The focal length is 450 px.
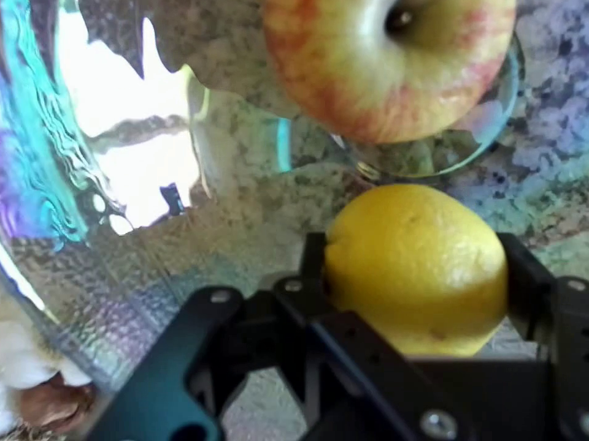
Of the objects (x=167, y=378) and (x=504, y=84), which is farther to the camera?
(x=504, y=84)

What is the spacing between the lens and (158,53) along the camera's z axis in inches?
8.28

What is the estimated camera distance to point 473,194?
219mm

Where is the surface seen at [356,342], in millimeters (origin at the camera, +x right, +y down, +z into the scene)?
(13, 25, 91)

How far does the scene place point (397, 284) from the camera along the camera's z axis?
0.424ft

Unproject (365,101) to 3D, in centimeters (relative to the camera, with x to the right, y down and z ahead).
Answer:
(2.2, -3.6, 13.6)

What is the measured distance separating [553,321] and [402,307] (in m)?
0.041

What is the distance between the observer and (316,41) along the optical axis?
0.130 m

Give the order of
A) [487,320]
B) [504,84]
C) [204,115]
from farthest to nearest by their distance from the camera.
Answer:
[204,115] → [504,84] → [487,320]

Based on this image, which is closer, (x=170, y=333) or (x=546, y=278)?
(x=170, y=333)

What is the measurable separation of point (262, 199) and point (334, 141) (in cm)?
4.8

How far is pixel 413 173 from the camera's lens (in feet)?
0.719

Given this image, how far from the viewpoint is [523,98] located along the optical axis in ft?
0.656

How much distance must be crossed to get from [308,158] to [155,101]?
0.249ft

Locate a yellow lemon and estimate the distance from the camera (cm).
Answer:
[414, 288], 12.8 cm

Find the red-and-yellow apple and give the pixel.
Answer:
(375, 79)

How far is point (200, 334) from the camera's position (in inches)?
3.99

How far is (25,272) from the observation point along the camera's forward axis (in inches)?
6.06

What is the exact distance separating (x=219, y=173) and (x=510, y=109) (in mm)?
143
